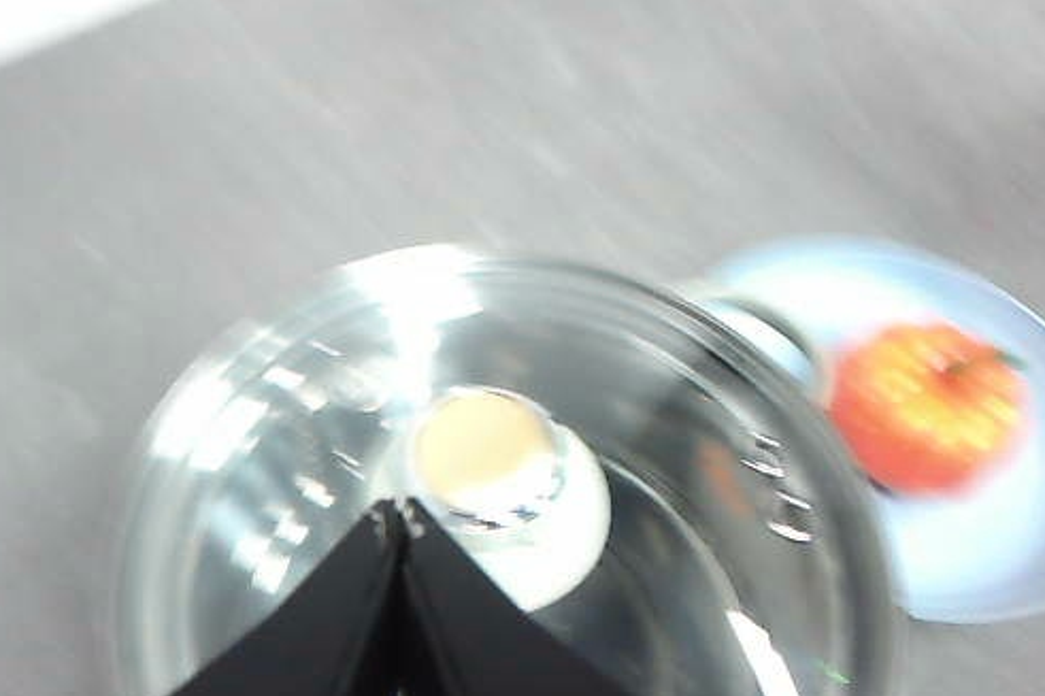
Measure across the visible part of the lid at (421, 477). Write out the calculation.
Actual size ≈ 23.6 cm
Edge pixels: (135, 472), (863, 486)
Size in the image = sqrt((863 - 135)^2 + (486 - 472)^2) = 728 px
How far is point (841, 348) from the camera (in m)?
0.494
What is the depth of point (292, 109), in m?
0.648
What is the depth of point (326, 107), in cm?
64.7
